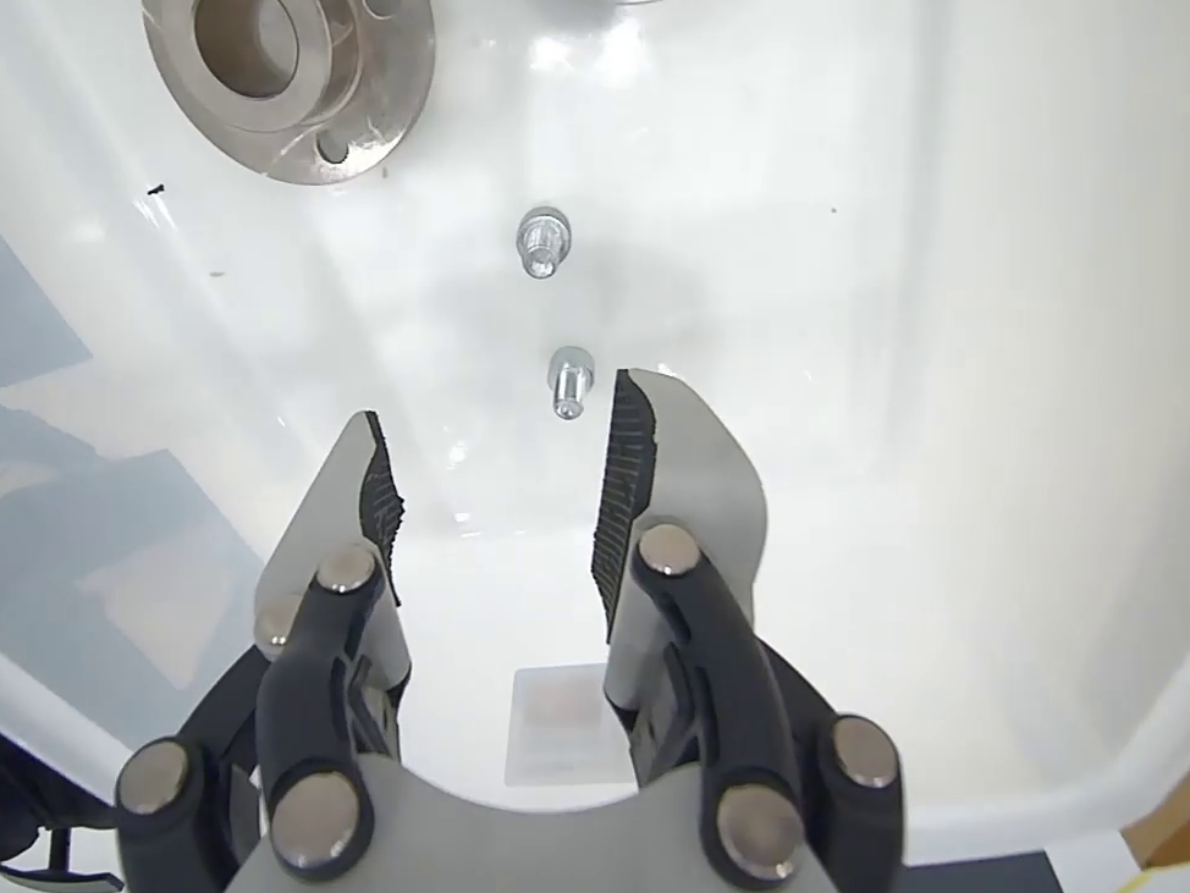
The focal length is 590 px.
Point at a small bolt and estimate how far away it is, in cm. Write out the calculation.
Position in the image: (544, 232)
Endpoints: (544, 207), (544, 277)
Apparent span = 277 − 207 = 70 px
Real span ≈ 1.6 cm
Distance = focal length × real span ÷ apparent span = 590 × 1.6 ÷ 70 = 13.5 cm
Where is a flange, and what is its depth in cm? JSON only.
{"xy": [284, 0], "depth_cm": 9.2}
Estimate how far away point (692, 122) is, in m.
0.122
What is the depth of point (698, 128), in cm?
12.2
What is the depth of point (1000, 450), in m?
0.171
